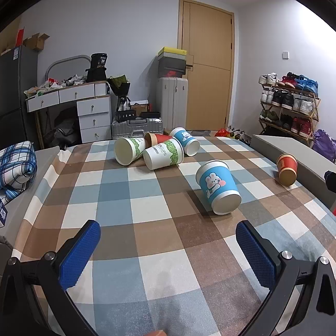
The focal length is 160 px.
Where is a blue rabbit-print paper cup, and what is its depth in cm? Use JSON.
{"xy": [218, 186], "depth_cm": 24.8}
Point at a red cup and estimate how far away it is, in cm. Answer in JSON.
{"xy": [287, 169], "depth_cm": 32.9}
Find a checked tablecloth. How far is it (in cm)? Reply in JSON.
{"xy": [142, 207], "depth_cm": 27.4}
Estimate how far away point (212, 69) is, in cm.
183.4
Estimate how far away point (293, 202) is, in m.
0.288
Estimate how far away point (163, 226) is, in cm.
23.7
